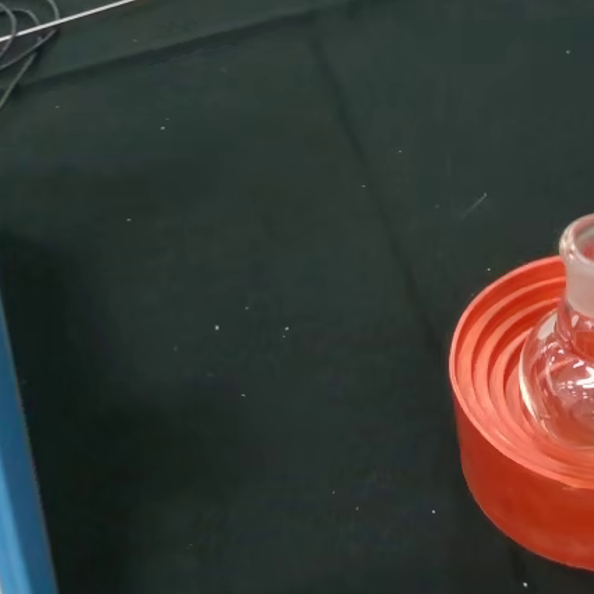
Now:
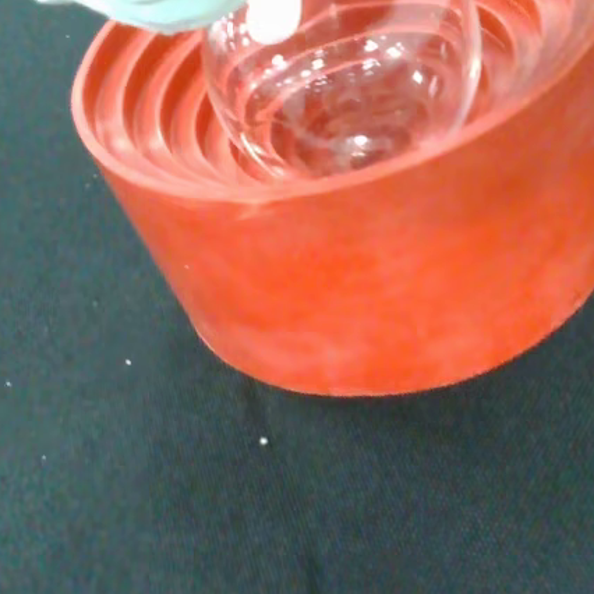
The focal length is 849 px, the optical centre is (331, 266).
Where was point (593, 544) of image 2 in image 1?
out of view
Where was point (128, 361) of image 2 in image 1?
[434, 511]
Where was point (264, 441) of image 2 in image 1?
[525, 585]
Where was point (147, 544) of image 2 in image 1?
out of view
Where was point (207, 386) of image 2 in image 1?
[486, 541]
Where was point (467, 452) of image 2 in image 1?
out of view
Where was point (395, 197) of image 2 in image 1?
out of view
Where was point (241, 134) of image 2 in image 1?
[538, 411]
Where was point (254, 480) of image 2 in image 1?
out of view
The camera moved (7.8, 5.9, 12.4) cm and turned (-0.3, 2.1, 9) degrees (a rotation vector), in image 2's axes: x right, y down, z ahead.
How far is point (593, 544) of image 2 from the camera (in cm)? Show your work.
Same point in image 1: out of view, so can't triangulate
Estimated depth: about 12.5 cm
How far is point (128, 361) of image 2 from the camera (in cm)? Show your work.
Same point in image 1: (434, 511)
Lens distortion: small
Without the rotation = (434, 511) rotated by (0.3, -2.1, -9) degrees = (439, 489)
Shift in x = 439 - 128 = 311 px
Pixels from centre = 439 - 331 = 108 px
Depth = (focal length * move right - pixels from centre * move ahead) / shift = (849 * 7.8 - 108 * 12.4) / 311 = (6622.2 - 1339.2) / 311 = 5283 / 311 = 17.0 cm
